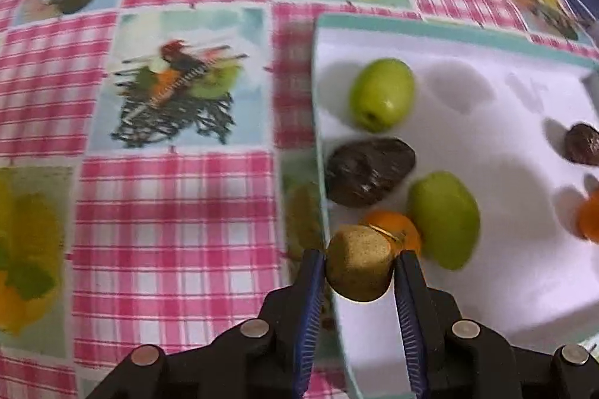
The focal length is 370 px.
> If the image is read out row by row starting from the top, is the green oval fruit at (442, 207) reached before the dark brown fruit at (584, 146)?
(1) yes
(2) no
2
> Is the sign of range_to(the small tan round fruit at (360, 255)) minus range_to(the dark brown fruit at (584, 146)) negative or positive?
(1) negative
(2) positive
1
> If a horizontal line swept down the image from its top edge, which would it touch first, the dark brown fruit at (584, 146) or the small orange at (396, 226)?
(1) the dark brown fruit
(2) the small orange
1
> Would nudging the dark brown fruit at (584, 146) rightward in the camera's view give it more room from the small orange at (396, 226)?
(1) no
(2) yes
2
> A laser rangefinder at the camera fires one pulse that strikes both the dark brown fruit at (584, 146) and the small tan round fruit at (360, 255). Does the reflection off the dark brown fruit at (584, 146) come back later?
(1) no
(2) yes
2
> If a grasp were aimed at the exact centre of this view, on which side of the small orange at (396, 226) would the gripper close, left or right?
(1) right
(2) left
2
